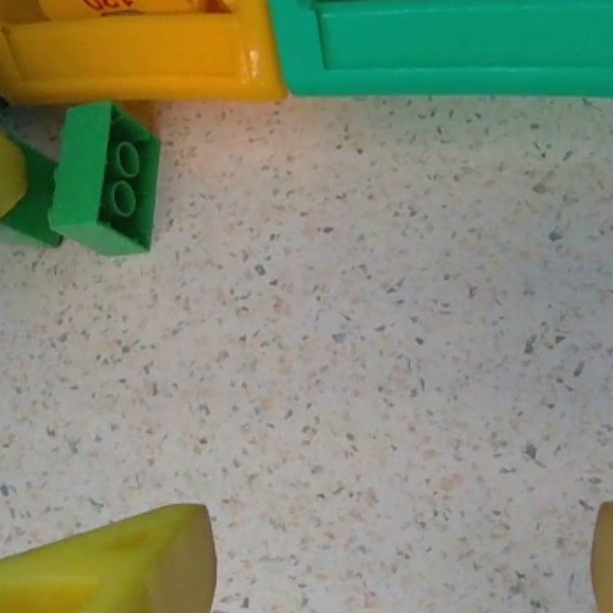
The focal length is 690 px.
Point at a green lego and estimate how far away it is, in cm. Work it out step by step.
Position in the image: (110, 154)
Edges: (98, 250), (113, 104)
Size in the image = sqrt((113 - 98)^2 + (250 - 104)^2) = 147 px
Physical size ≈ 5.3 cm
Depth = focal length * physical size / size in the image = 690 * 5.3 / 147 = 24.9 cm
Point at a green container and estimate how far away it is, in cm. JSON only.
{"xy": [606, 39], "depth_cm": 19.3}
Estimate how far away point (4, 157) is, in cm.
22.5
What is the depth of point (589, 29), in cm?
19.3
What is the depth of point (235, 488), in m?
0.23
